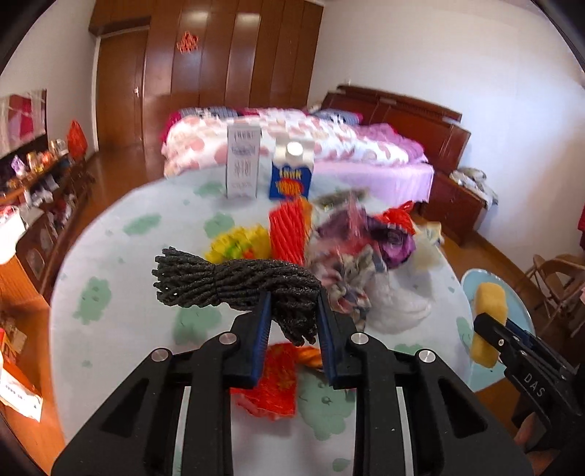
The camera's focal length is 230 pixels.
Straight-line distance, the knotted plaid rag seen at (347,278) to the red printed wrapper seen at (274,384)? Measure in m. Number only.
0.112
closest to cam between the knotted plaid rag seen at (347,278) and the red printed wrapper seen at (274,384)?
red printed wrapper
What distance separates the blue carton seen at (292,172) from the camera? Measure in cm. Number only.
37.8
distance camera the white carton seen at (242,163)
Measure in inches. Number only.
14.0
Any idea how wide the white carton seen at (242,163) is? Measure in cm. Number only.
5.4
